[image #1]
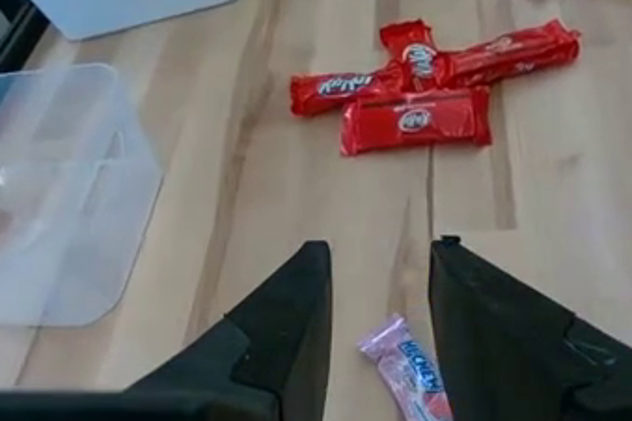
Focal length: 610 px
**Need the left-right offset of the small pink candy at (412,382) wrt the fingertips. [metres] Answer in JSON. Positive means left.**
{"left_m": -0.029}

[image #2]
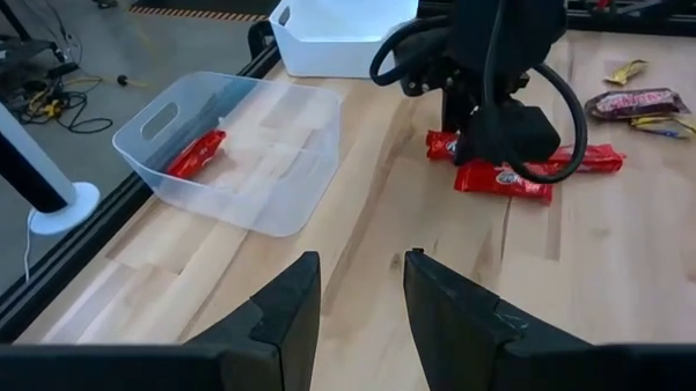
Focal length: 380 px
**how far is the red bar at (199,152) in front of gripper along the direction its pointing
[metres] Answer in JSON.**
{"value_m": 0.317}

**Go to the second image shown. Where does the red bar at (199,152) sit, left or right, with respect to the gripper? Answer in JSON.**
{"value": "left"}

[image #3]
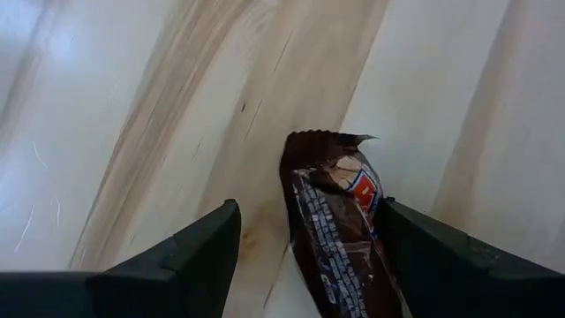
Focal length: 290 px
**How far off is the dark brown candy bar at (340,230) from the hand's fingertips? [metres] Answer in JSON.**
{"value_m": 0.015}

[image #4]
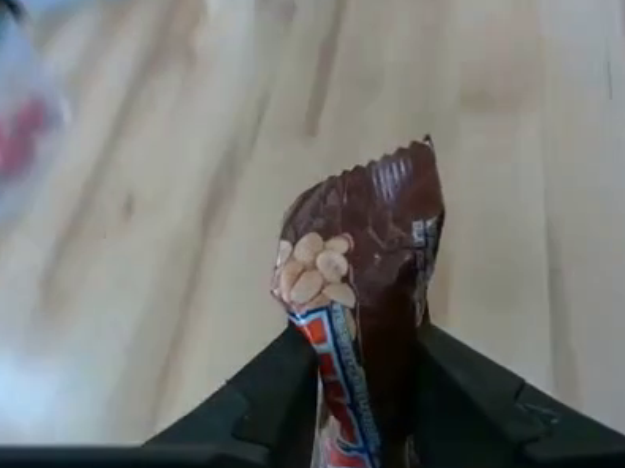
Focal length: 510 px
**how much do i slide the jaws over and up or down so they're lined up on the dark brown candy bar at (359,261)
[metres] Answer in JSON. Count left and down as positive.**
{"left_m": 0.002, "down_m": -0.022}

